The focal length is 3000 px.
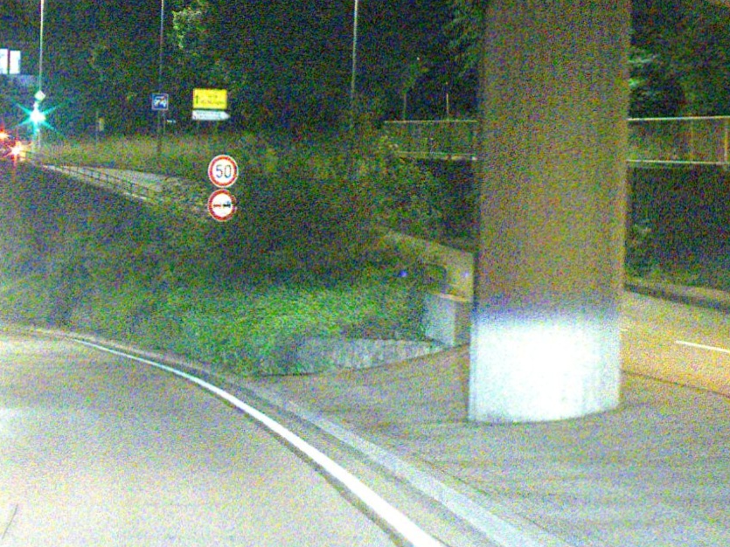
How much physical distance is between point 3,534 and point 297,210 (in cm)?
2984

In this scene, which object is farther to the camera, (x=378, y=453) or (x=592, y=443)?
(x=378, y=453)

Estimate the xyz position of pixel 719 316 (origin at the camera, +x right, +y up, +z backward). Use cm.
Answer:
(583, -72, -4979)

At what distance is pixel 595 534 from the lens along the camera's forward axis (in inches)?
644

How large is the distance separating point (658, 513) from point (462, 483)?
2.94m

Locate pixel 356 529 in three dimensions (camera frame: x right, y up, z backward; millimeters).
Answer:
(-51, -1552, -18234)

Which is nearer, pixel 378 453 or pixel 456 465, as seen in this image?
pixel 456 465

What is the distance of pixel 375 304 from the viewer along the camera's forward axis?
42393 mm

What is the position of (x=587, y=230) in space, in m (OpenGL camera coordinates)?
(1.96, 0.38, -26.48)

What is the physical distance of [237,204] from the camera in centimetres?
5580

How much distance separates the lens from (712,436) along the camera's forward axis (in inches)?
941

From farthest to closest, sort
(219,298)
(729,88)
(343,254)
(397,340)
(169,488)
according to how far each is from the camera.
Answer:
(729,88) → (219,298) → (343,254) → (397,340) → (169,488)

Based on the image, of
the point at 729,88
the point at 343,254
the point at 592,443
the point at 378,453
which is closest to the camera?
the point at 592,443

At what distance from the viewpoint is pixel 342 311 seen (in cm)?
4225

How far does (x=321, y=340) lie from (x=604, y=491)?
2316cm

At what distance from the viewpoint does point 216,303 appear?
56679 millimetres

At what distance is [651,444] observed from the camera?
23.3 meters

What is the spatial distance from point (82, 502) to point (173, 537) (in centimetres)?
257

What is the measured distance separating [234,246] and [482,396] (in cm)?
2747

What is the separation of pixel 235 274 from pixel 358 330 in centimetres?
1345

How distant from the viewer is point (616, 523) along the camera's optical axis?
17057 millimetres

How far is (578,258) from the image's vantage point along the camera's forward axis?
2645 centimetres

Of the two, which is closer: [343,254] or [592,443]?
[592,443]
